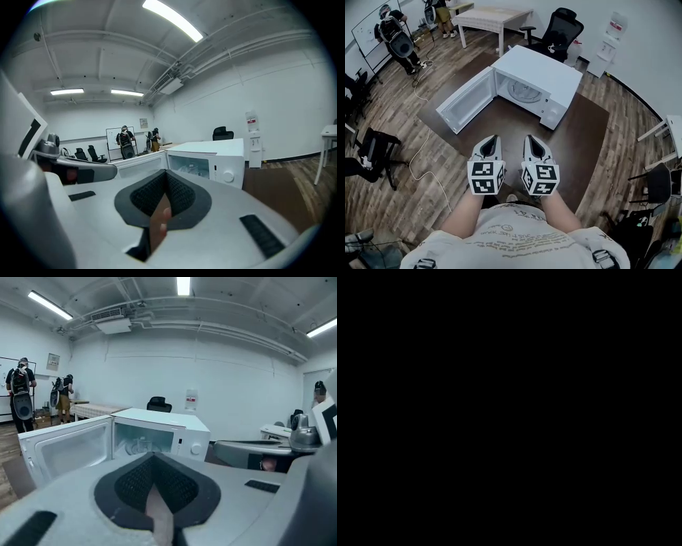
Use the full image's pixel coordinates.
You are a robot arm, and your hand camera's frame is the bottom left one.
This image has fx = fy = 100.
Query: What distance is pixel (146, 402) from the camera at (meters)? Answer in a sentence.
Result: Pixel (146, 402) is at a depth of 2.66 meters.
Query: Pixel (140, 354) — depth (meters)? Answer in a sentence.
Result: The z-distance from the camera to pixel (140, 354) is 2.51 meters.
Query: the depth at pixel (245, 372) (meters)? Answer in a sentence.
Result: The camera sees pixel (245, 372) at a depth of 2.39 meters.
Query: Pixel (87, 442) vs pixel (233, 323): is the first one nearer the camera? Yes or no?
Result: Yes.
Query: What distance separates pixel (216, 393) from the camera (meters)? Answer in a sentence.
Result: Pixel (216, 393) sits 2.52 meters from the camera.
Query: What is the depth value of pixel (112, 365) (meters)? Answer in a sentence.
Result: The depth of pixel (112, 365) is 2.59 meters.
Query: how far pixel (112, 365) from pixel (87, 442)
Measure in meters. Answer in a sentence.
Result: Taking depth into account, pixel (112, 365) and pixel (87, 442) are 3.01 meters apart.
